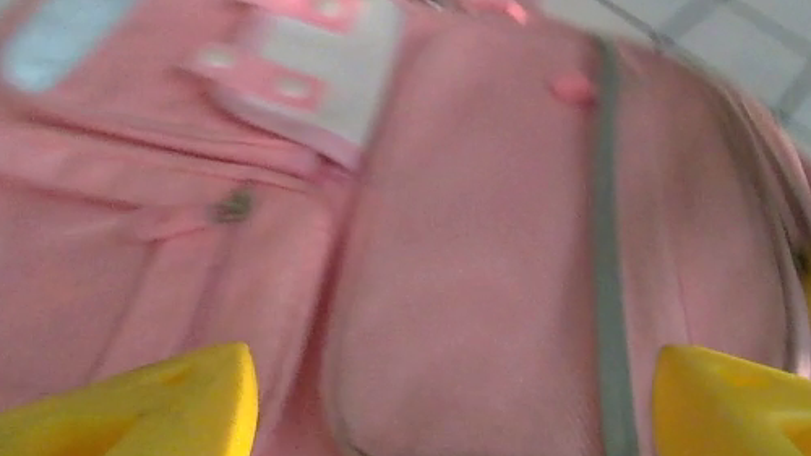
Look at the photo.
Operator: Distance from the jaw tips to the bag at (453, 219) along the approach axis?
Robot: Still 13.6 centimeters.
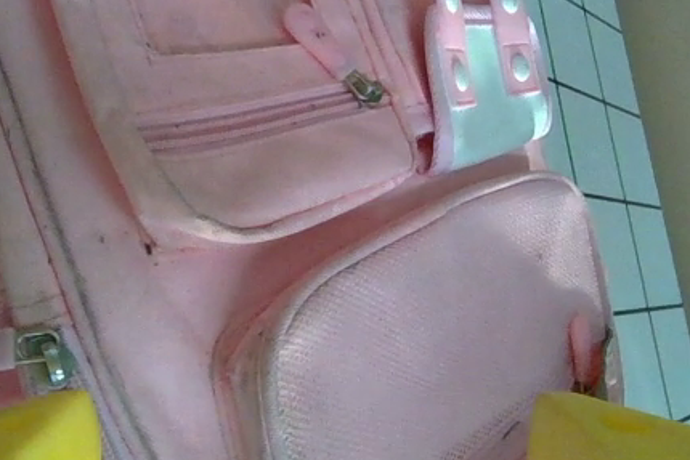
Operator: Distance from the jaw tips to the bag at (217, 37) along the approach axis?
Robot: Still 12.8 centimeters.
